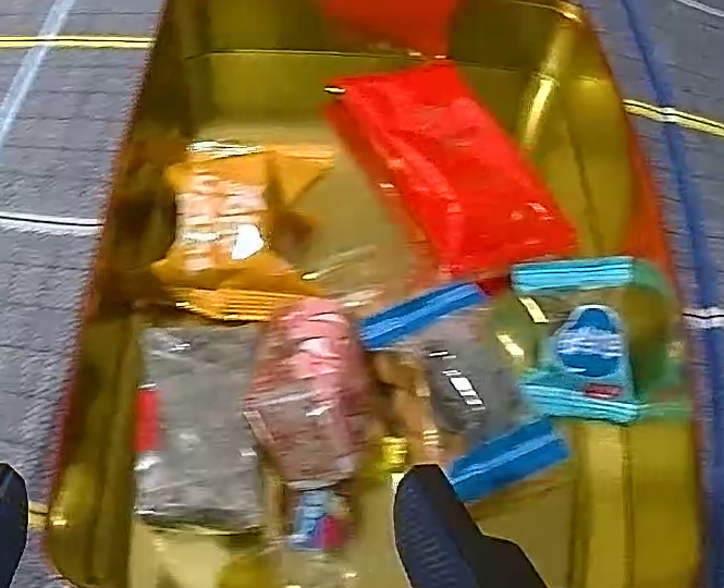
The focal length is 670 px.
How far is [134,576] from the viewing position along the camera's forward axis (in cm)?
18.1

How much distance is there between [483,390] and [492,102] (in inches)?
6.17

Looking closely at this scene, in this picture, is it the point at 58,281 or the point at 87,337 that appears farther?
the point at 58,281

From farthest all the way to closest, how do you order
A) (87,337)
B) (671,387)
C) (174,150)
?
1. (174,150)
2. (671,387)
3. (87,337)

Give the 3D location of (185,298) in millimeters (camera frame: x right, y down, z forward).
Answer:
(-57, 2, 213)

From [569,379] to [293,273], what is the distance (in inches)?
3.80

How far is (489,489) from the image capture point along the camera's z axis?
0.588ft

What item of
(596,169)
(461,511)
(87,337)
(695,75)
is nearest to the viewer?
(461,511)

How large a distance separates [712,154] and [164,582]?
0.980 feet

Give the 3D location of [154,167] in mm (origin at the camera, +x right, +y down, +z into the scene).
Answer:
(-71, -44, 221)

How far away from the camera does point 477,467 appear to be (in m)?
0.178

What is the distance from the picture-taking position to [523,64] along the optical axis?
0.294 meters

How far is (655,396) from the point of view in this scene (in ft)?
0.657

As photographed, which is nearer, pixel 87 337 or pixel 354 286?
pixel 87 337

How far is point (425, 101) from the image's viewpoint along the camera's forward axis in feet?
0.870

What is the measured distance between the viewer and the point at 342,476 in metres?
0.175

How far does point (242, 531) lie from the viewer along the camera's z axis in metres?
0.173

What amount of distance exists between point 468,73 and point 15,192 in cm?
20.6

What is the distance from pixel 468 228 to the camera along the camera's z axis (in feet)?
0.763

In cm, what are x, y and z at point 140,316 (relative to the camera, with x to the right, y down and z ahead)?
(-7.0, 0.7, 20.4)

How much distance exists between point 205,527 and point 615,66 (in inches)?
11.29

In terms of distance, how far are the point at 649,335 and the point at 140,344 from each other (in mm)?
165

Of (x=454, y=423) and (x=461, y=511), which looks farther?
(x=454, y=423)
